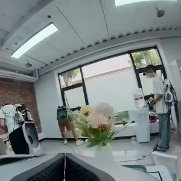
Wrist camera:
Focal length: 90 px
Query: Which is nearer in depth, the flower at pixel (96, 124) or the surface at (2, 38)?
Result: the flower at pixel (96, 124)
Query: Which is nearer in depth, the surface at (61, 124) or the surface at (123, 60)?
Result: the surface at (61, 124)
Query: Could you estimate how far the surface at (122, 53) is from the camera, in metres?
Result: 3.06 metres
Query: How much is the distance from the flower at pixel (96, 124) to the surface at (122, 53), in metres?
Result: 3.26 metres
